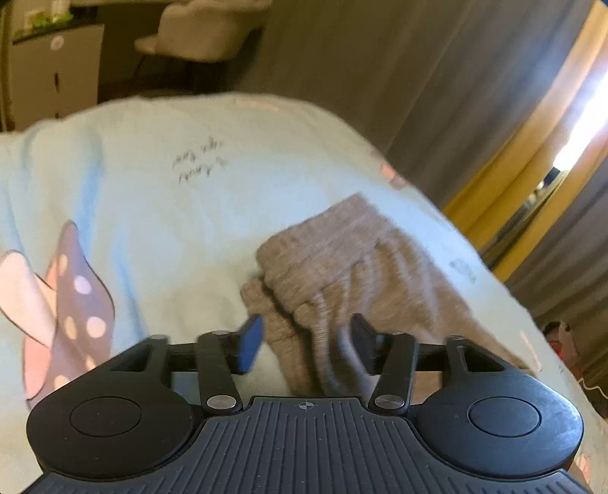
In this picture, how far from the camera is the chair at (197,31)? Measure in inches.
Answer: Approx. 30 in
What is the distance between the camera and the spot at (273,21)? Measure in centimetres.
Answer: Approx. 96 cm
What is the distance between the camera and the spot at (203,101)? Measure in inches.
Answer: Approx. 14 in
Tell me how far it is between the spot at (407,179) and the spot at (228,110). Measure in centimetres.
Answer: Approx. 86 cm
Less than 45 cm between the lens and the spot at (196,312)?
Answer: Yes
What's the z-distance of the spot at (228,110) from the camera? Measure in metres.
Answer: Approx. 0.37 m
